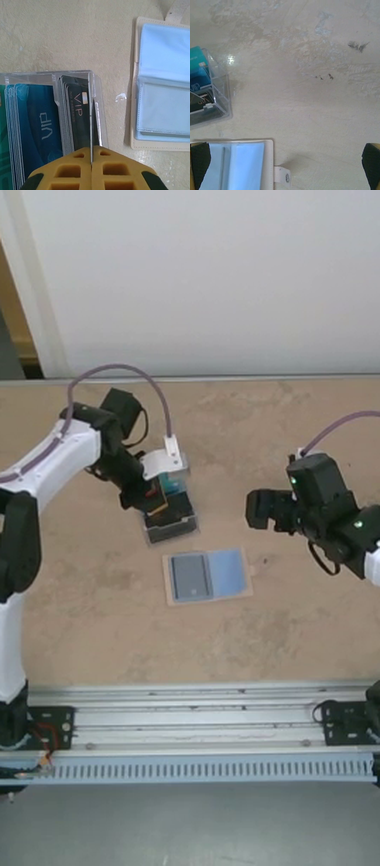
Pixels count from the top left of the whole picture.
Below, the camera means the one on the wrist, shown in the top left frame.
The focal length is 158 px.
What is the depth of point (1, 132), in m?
0.114
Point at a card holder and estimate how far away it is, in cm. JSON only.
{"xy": [174, 109], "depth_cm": 18.9}
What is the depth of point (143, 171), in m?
0.062
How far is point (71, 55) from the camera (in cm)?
17.9
